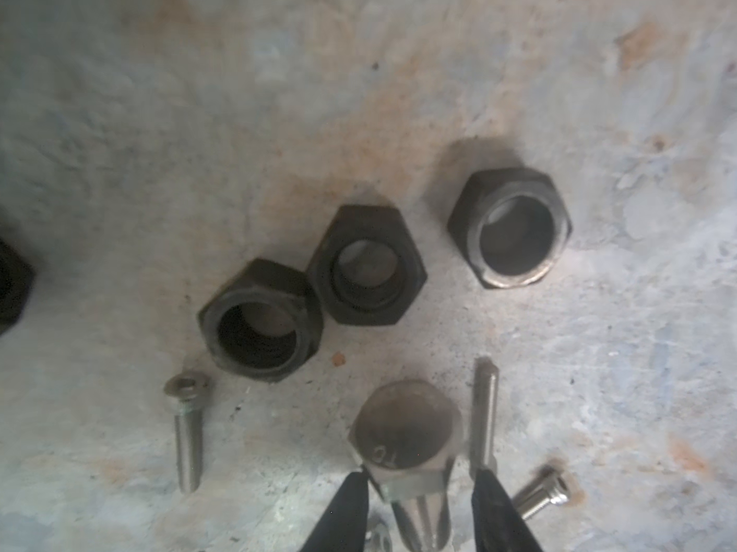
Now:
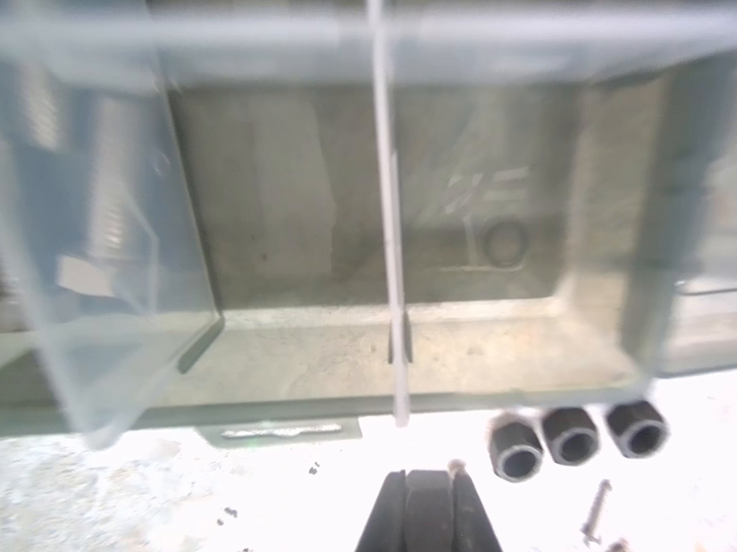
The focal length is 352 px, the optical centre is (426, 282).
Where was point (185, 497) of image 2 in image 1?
out of view
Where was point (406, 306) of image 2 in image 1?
out of view
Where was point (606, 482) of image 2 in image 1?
[494, 363]
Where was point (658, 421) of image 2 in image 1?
[534, 187]
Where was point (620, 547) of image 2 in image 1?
[553, 470]
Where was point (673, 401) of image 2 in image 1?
[579, 165]
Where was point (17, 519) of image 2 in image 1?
out of view
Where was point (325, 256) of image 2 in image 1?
out of view
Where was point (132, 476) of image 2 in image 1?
out of view
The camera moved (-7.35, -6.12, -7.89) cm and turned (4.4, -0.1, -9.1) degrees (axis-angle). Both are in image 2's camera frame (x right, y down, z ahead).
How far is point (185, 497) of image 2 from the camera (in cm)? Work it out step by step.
Match in image 1: out of view, so can't triangulate
Depth ≈ 15.8 cm
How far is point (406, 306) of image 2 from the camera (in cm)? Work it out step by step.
Match in image 1: out of view, so can't triangulate
Depth ≈ 12.9 cm
